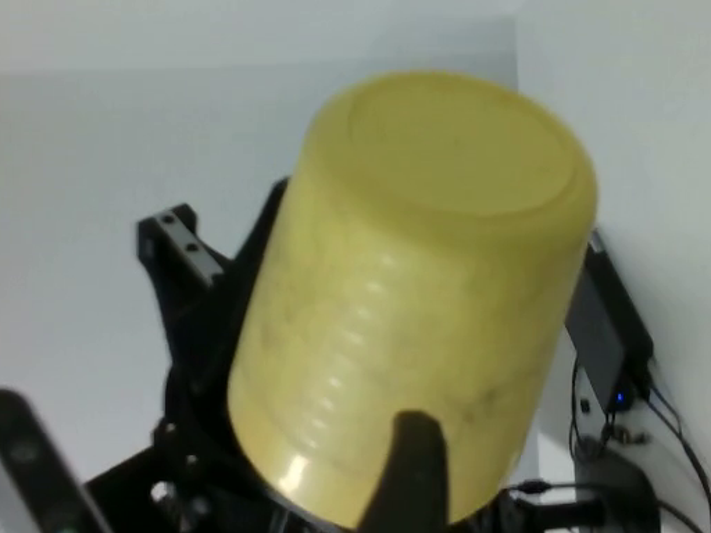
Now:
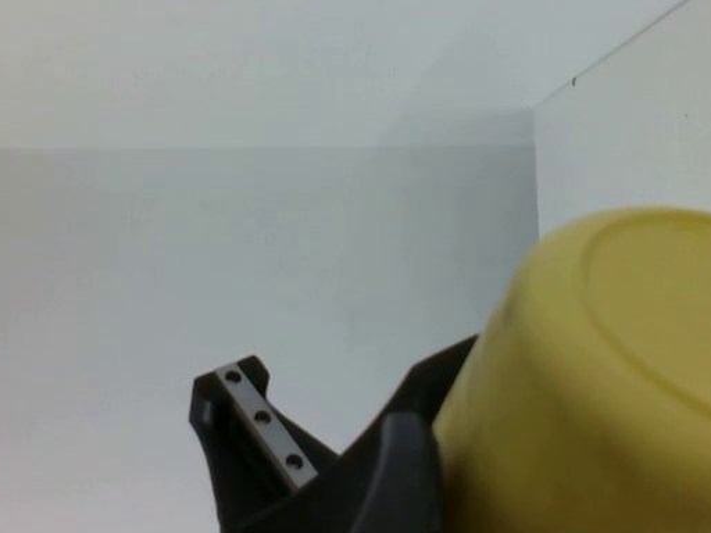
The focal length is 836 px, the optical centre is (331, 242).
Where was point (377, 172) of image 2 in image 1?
[358, 76]
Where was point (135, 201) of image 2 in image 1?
[130, 110]
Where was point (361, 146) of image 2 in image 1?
[343, 51]
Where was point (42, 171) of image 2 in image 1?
[41, 82]
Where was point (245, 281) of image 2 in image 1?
[236, 182]
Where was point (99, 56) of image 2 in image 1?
out of view
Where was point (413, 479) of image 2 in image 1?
on the gripper
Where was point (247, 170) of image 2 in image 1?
[235, 77]
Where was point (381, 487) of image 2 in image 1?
on the gripper
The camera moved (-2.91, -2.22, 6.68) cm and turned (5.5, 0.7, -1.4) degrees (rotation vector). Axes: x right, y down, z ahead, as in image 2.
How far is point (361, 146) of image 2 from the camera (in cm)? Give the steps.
In image 1: (343, 51)
Lens distortion: small
With the camera's turn undone = (343, 51) rotated by (-5.5, -0.7, 1.4) degrees = (336, 134)
Shift in x = 336 - 361 = -25 px
Pixels from centre = 336 - 331 = 5 px
Depth = (focal length * move right - pixels from centre * move ahead) / shift = (836 * (-2.91) - 5 * 6.68) / (-25) = (-2432.76 - 33.4) / (-25) = -2466.16 / (-25) = 98.6 cm
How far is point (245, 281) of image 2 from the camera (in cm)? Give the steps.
In image 1: (236, 182)
Lens distortion: small
With the camera's turn undone = (236, 182) rotated by (-5.5, -0.7, 1.4) degrees = (226, 260)
Shift in y = 260 - 281 = -21 px
Pixels from centre = 260 - 242 = 18 px
Depth = (focal length * move down - pixels from centre * move ahead) / shift = (836 * (-2.22) - 18 * 6.68) / (-21) = (-1855.92 - 120.24) / (-21) = -1976.16 / (-21) = 94.1 cm
